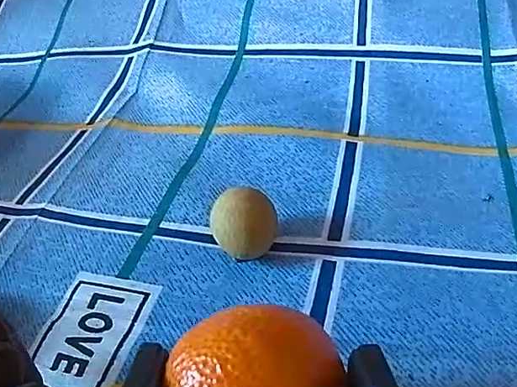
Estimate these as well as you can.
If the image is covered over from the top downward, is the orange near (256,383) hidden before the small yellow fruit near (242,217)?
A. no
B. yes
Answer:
A. no
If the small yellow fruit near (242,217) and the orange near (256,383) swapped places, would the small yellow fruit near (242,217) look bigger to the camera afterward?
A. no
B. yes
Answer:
B. yes
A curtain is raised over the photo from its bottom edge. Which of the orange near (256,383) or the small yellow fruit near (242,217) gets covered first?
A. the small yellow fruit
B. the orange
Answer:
B. the orange
